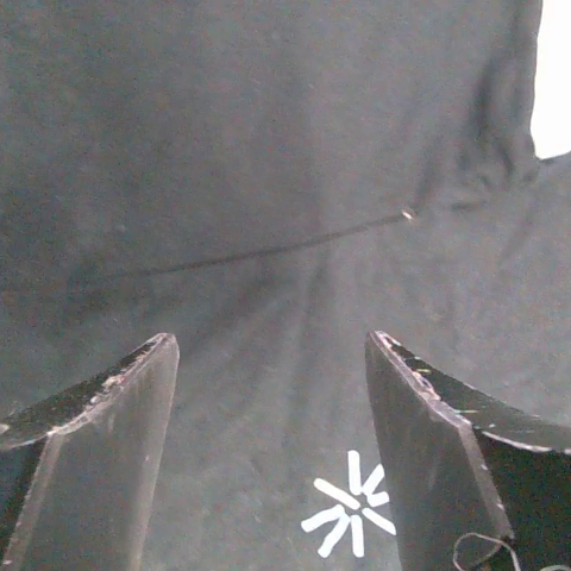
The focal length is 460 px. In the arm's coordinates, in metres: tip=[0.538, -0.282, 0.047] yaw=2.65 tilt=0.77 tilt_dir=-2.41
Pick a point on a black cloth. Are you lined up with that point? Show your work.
Black cloth: at (120, 171)
Going straight down, the gripper lands at: (245, 317)
Offset right in the image ≈ -0.043 m
Offset up in the image ≈ 0.054 m
Image right, in the arm's axes = (cos(yaw), sin(yaw)) = (cos(2.65), sin(2.65)) = (-0.882, 0.472)
Image up, in the arm's axes = (-sin(yaw), cos(yaw)) = (-0.472, -0.882)
Move = offset right · image right + offset up · image up = -0.043 · (-0.882, 0.472) + 0.054 · (-0.472, -0.882) = (0.012, -0.068) m
Goal = tip + move = (0.538, -0.282) + (0.012, -0.068) = (0.550, -0.350) m
Distance to move = √(0.012² + (-0.068)²) = 0.069 m
Lined up (within 0.02 m)? 0.069 ≥ 0.02, so no
